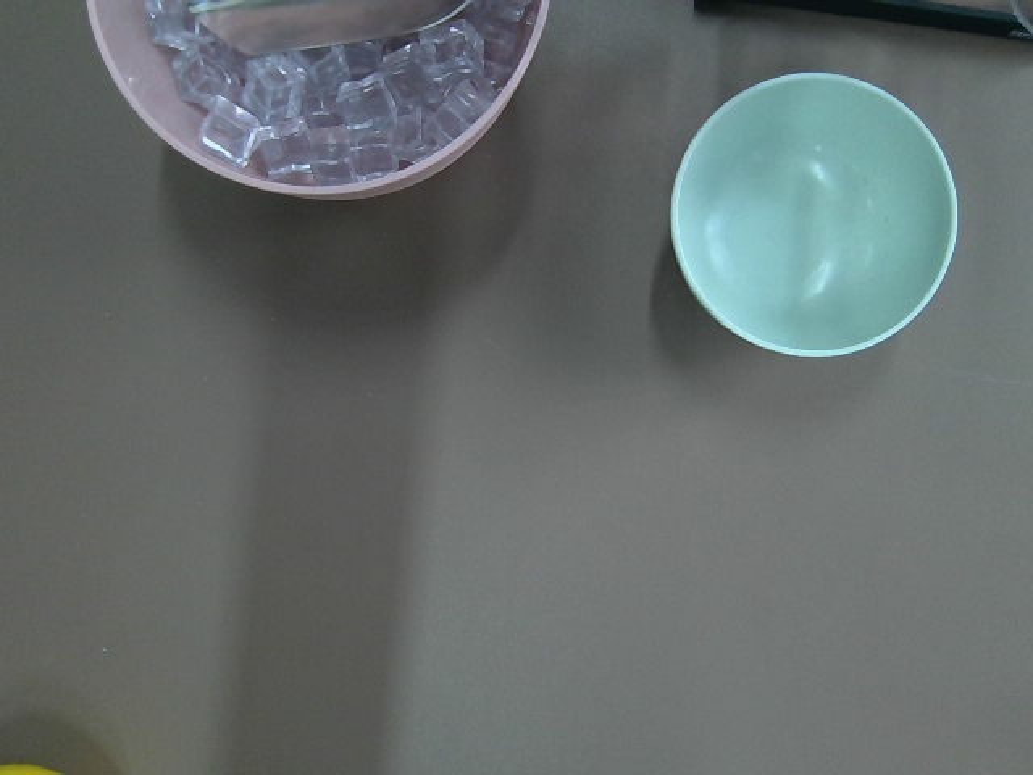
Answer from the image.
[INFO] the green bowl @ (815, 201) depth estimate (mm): 403
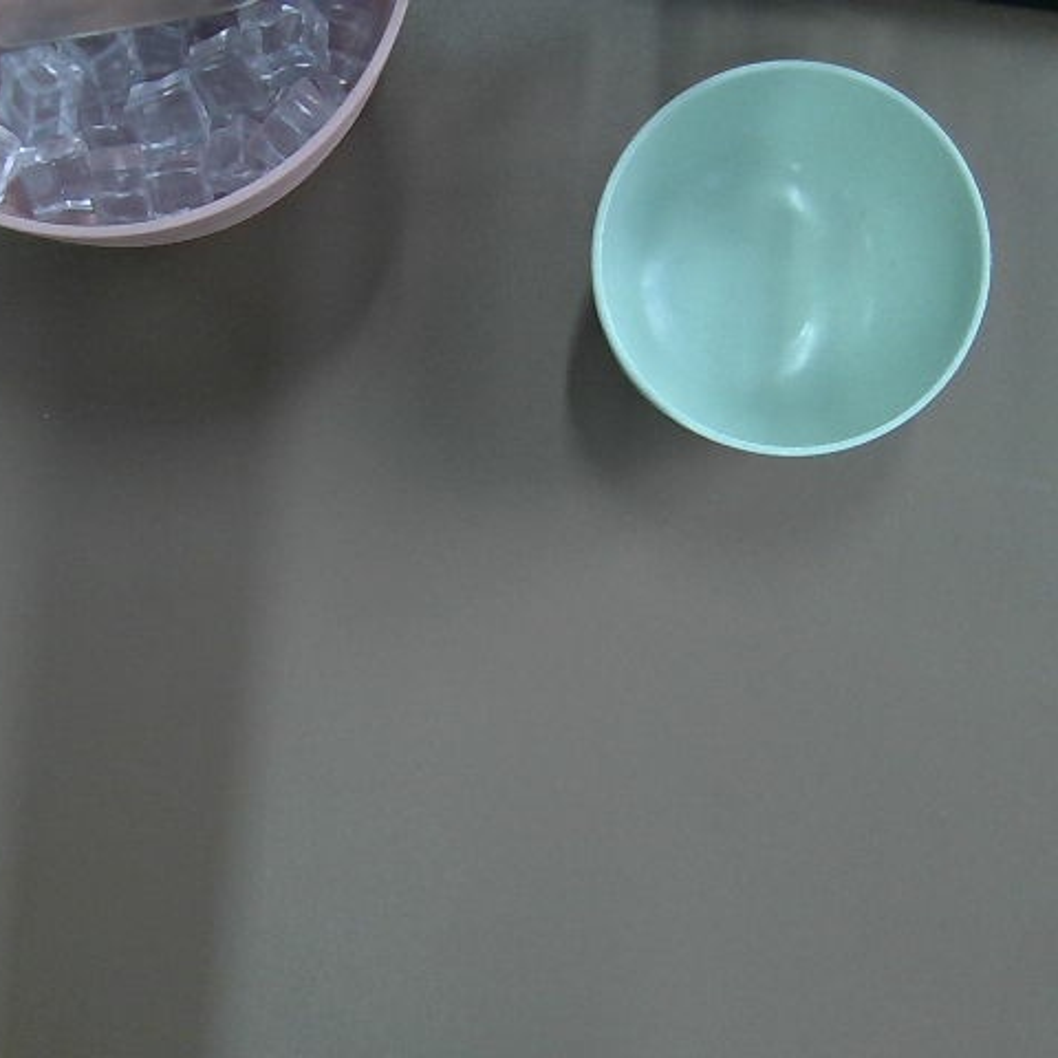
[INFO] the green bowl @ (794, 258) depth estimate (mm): 397
